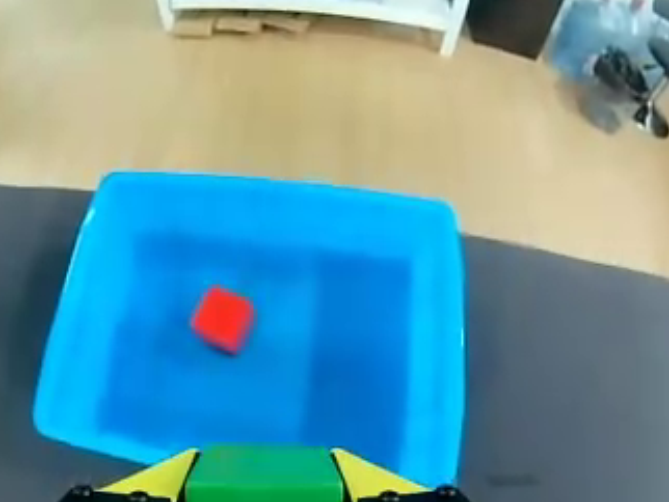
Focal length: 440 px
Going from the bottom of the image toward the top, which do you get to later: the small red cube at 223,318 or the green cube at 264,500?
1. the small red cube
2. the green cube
1. the small red cube
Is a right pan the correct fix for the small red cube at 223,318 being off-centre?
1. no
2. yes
1. no
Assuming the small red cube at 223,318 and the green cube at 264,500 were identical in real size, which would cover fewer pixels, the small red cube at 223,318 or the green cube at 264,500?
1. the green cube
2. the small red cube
2. the small red cube
